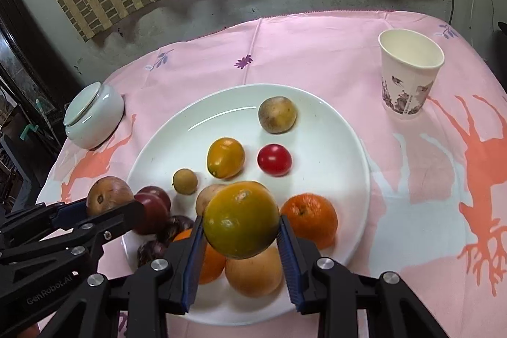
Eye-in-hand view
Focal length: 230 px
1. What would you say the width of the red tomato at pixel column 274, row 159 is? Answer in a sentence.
My estimate is 3.3 centimeters.
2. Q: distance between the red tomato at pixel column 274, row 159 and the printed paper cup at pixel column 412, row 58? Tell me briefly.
About 19.7 centimeters, straight-line.
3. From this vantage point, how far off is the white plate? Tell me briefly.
Depth: 20.3 centimeters.
